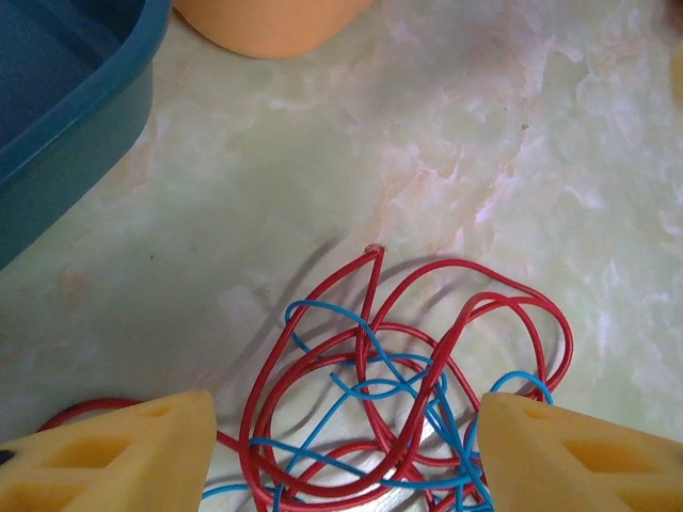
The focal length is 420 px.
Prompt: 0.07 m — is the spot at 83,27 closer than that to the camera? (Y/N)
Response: N

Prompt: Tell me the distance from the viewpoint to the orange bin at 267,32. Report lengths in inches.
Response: 6.2

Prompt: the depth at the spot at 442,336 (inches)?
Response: 7.3

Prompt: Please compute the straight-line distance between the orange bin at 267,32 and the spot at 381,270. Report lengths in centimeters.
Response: 10.5

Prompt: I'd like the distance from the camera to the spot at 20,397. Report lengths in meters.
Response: 0.132

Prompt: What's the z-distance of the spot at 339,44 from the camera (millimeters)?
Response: 199

